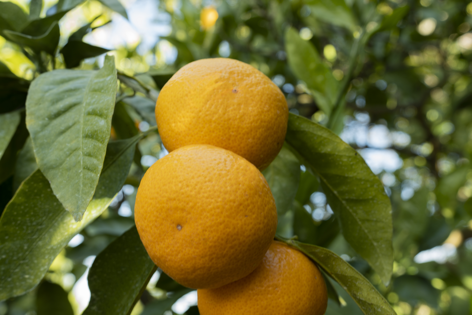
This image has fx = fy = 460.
> Which one is more in the foreground, the orange fruit seen at (205, 215) or the green leaf seen at (348, 191)?
orange fruit
> What's the difference between how far the surface at (1, 20) is and how far the surface at (54, 228) is from the camera in inches?
2.2
> How far does the camera sit from the surface at (38, 189) in inches?
9.3
> I want to know how far the surface at (15, 253) is from the camera. (in inches)
9.1
> Please give distance of the orange fruit seen at (205, 215) from the green leaf seen at (348, 191). (in inches)
4.0
